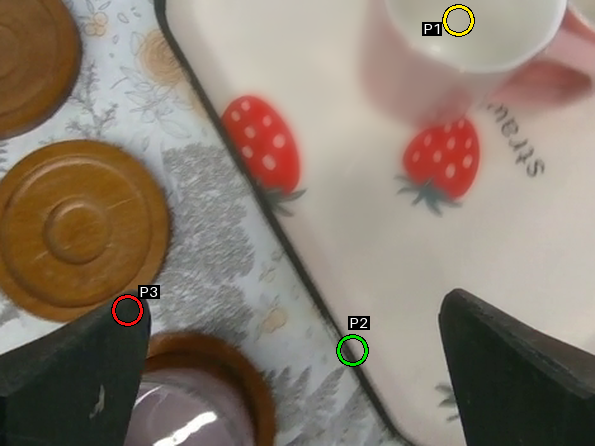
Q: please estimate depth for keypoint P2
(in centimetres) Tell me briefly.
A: 31.7 cm or so.
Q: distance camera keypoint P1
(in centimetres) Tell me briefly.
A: Roughly 30.3 cm from the viewpoint.
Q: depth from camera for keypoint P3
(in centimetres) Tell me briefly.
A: 13.0 cm from the camera.
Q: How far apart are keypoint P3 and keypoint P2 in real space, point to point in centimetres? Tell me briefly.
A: Somewhere around 20.7 cm.
